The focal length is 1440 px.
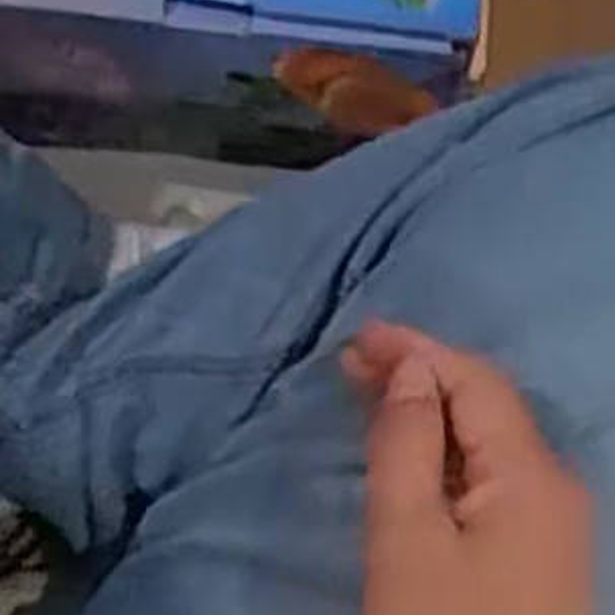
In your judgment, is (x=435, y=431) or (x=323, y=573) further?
(x=323, y=573)

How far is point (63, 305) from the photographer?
0.63m

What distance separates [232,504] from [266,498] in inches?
0.61

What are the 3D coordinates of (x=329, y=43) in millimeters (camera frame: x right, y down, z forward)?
(9, -111, 598)

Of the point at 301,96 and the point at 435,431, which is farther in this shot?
the point at 301,96

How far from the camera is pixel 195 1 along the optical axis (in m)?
0.59

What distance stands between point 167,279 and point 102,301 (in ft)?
0.14

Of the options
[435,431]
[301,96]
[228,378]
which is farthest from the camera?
[301,96]

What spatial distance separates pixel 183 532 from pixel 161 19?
21.9 cm

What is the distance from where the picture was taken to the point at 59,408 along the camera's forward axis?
1.919ft

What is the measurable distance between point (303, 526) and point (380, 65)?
217mm

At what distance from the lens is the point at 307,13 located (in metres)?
0.59

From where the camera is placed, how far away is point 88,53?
0.63 meters

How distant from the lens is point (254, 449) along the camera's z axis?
0.51 metres

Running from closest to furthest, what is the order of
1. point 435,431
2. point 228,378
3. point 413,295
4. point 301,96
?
1. point 435,431
2. point 413,295
3. point 228,378
4. point 301,96

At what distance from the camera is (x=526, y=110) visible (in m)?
0.50

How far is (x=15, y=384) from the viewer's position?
594 millimetres

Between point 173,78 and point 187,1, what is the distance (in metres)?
0.05

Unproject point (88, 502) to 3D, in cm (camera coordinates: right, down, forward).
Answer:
(-9.1, 8.1, 60.6)

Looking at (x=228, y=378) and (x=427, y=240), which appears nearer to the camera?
(x=427, y=240)

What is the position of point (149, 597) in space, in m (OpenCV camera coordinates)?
(-0.056, 0.101, 0.515)

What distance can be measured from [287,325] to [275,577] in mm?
89

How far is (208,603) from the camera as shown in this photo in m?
0.50
